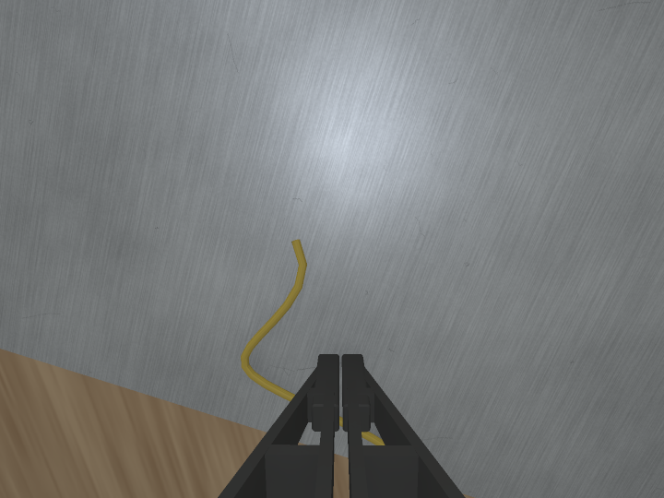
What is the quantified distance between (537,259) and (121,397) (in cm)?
17.8

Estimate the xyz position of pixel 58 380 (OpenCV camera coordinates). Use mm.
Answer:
(-118, 56, 147)

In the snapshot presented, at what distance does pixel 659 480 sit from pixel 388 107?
0.187 meters

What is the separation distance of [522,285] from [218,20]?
143 millimetres

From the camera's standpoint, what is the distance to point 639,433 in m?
0.138

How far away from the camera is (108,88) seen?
4.79 inches

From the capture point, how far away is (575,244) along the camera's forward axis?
0.125m

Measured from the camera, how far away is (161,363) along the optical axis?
0.141 metres

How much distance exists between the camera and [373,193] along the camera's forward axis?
125 mm

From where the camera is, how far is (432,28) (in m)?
0.114

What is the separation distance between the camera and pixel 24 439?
0.154 meters

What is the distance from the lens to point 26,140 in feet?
0.415

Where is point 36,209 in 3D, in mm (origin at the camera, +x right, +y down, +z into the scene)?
(-113, -15, 131)

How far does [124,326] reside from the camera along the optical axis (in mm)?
139

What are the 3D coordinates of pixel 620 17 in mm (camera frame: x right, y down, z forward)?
(93, -75, 111)
